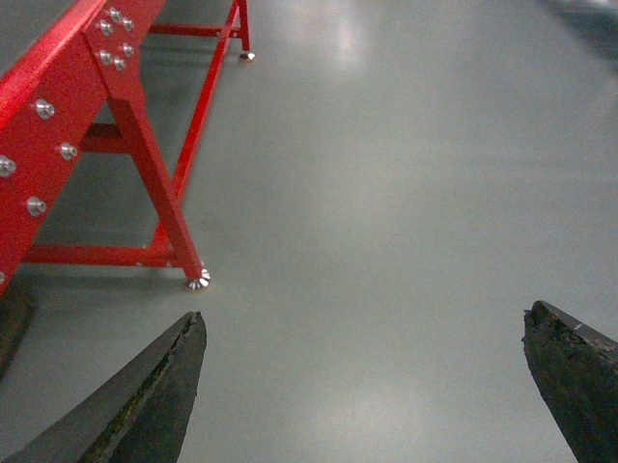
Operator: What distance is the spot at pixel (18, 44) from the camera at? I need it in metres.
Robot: roughly 0.417m
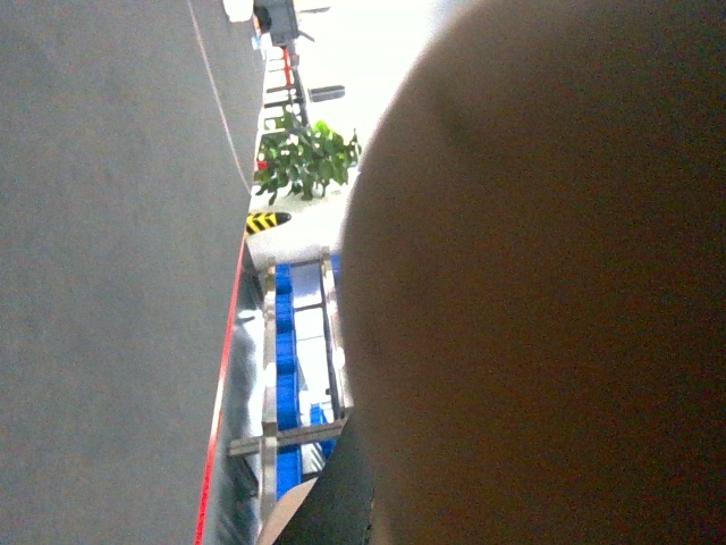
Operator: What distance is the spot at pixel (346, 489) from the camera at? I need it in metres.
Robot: roughly 0.082m
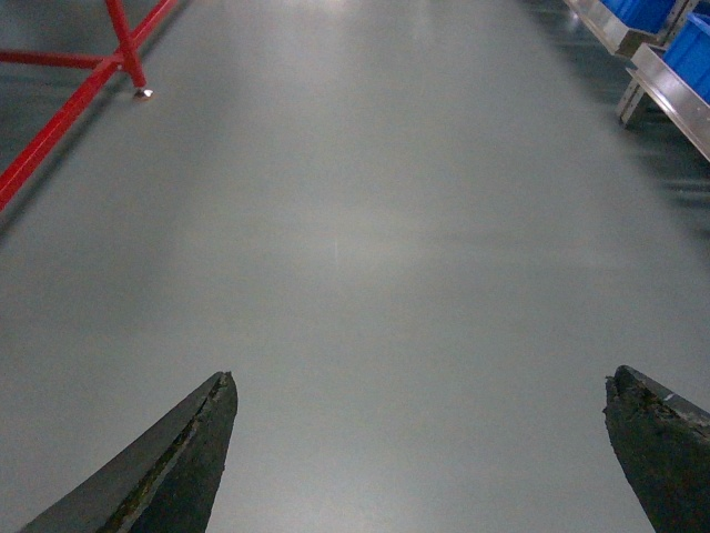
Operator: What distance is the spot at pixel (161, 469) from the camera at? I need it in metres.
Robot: roughly 0.071m
